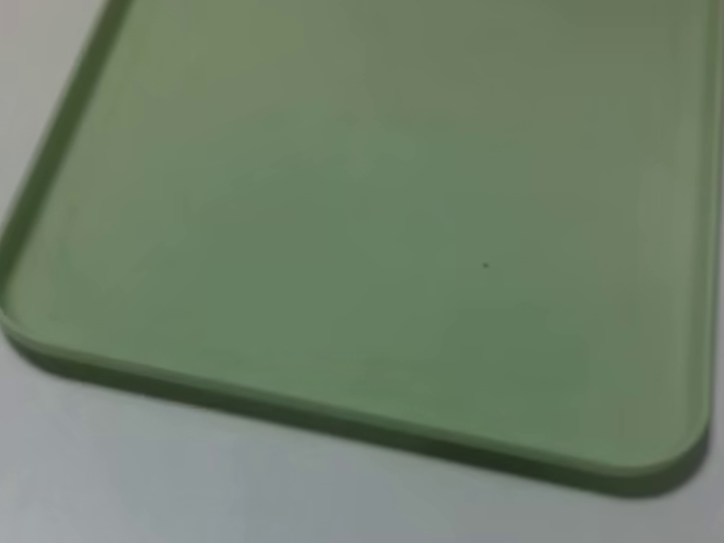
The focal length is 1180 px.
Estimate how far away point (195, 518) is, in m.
0.39
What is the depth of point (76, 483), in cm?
39.1
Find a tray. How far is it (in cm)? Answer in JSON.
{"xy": [351, 417], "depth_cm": 40.3}
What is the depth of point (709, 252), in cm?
44.7
